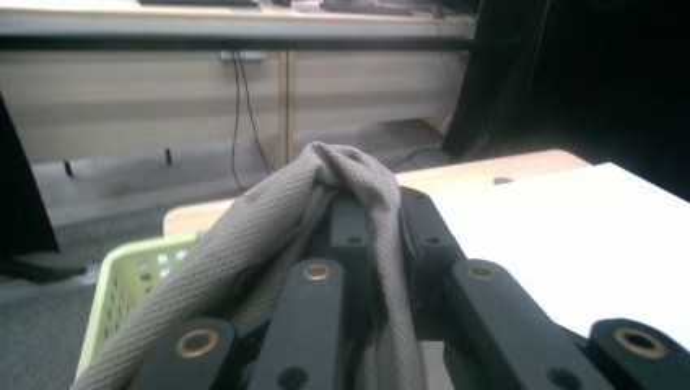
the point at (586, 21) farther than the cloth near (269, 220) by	1144 mm
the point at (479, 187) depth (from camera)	595 mm
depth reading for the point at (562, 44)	1321 mm
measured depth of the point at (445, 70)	1746 mm
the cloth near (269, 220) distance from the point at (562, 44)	1598 mm
